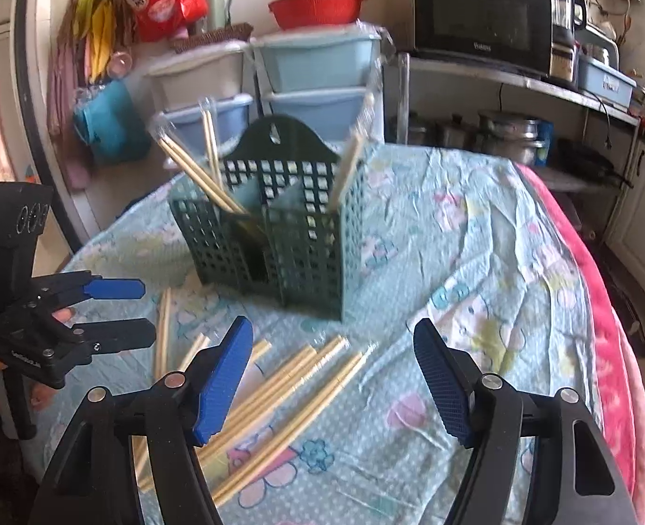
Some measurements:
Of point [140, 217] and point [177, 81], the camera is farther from point [177, 81].
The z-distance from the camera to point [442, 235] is 13.5 inches.
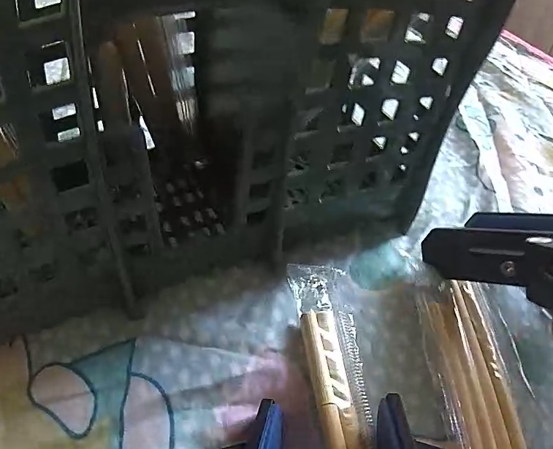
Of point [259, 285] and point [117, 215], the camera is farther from point [259, 285].
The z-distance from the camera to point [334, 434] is 4.2 inches.
